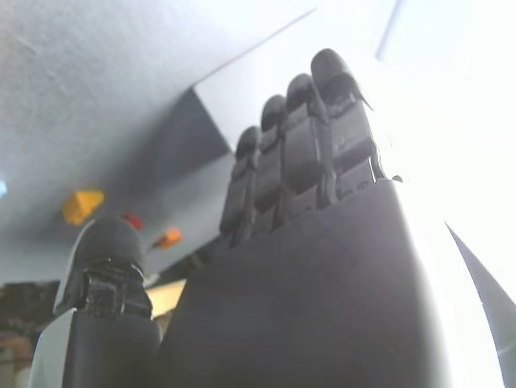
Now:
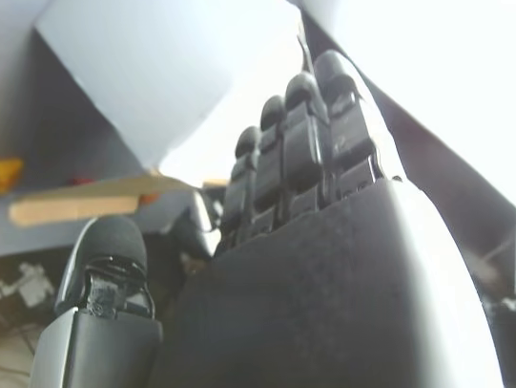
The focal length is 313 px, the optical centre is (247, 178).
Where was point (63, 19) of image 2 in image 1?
[224, 88]
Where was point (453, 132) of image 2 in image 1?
[473, 234]
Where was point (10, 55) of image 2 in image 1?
[158, 104]
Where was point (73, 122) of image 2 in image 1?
[161, 166]
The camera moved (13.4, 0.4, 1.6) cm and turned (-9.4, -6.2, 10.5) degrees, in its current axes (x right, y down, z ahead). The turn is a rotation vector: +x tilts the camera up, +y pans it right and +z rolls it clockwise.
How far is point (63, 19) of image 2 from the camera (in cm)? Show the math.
Match in image 1: (224, 88)
Lens distortion: small
With the camera's turn undone = (224, 88) rotated by (9.4, 6.2, -10.5) degrees = (236, 33)
Parallax in x = 236 - 63 = 173 px
Pixels from centre = 236 - 247 = -11 px
Depth = (focal length * move right - pixels from centre * move ahead) / parallax = (313 * 13.4 - (-11) * 1.6) / 173 = (4194.2 - (-17.6)) / 173 = 4211.8 / 173 = 24.3 cm
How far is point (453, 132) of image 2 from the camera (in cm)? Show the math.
Match in image 1: (473, 234)
Lens distortion: small
With the camera's turn undone = (473, 234) rotated by (9.4, 6.2, -10.5) degrees = (530, 136)
Parallax in x = 530 - 453 = 77 px
Pixels from centre = 530 - 247 = 283 px
Depth = (focal length * move right - pixels from centre * move ahead) / parallax = (313 * 13.4 - 283 * 1.6) / 77 = (4194.2 - 452.8) / 77 = 3741.4 / 77 = 48.6 cm
